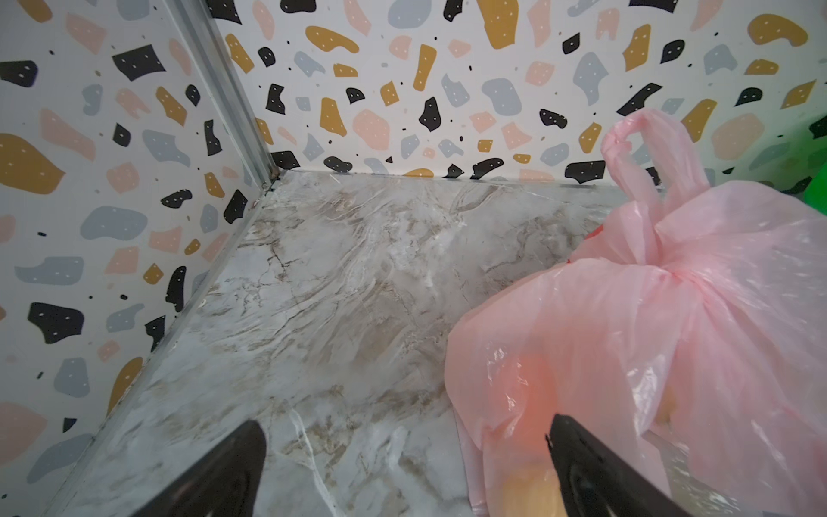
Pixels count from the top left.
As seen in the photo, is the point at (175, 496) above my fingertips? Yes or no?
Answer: no
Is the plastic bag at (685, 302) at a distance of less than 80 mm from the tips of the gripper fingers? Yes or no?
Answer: no
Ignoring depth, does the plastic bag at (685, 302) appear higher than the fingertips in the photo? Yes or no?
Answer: yes
